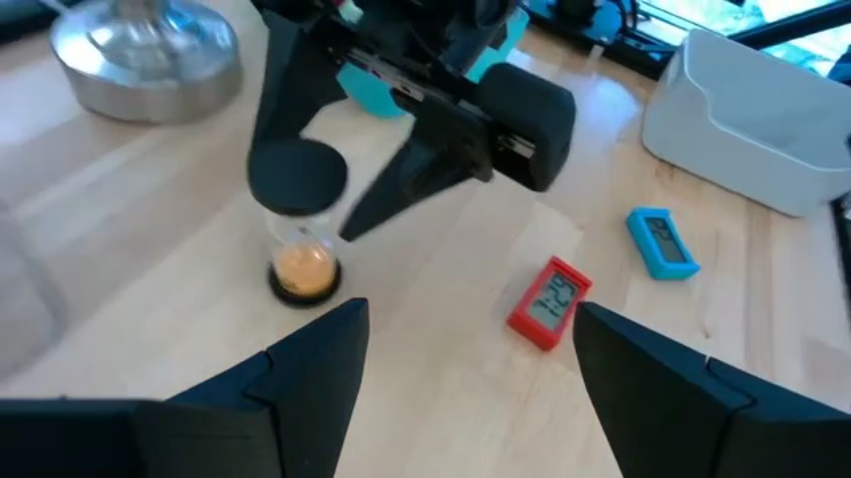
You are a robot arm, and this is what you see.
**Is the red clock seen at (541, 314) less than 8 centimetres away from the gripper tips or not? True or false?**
false

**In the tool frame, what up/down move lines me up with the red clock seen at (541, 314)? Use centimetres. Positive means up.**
-9

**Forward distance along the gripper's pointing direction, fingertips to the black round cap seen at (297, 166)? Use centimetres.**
11

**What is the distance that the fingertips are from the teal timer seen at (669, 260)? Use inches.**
11

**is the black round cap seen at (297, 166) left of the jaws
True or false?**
true

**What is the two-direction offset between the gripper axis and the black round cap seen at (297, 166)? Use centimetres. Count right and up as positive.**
[-7, 2]

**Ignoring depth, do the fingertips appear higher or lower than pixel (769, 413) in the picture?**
higher

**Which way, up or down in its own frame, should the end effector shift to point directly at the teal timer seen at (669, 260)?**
down

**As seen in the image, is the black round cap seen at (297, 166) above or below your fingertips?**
above

